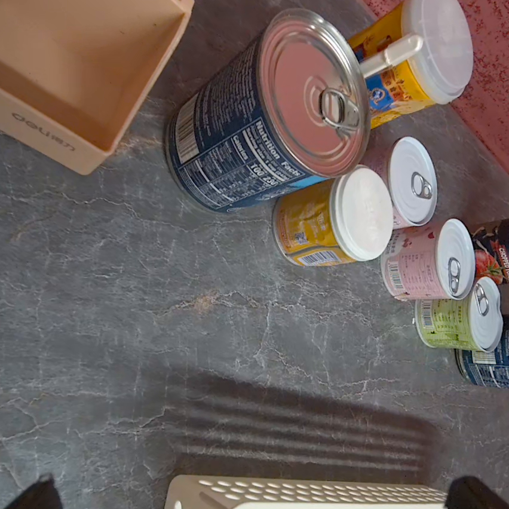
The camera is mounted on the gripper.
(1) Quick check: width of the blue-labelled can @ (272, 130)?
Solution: Close to 8.0 centimeters.
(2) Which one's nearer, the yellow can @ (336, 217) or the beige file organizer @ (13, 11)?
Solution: Should be the beige file organizer.
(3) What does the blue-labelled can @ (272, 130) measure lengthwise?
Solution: Looks like 13.0 centimeters.
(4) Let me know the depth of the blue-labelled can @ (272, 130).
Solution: Depth: 20.1 centimeters.
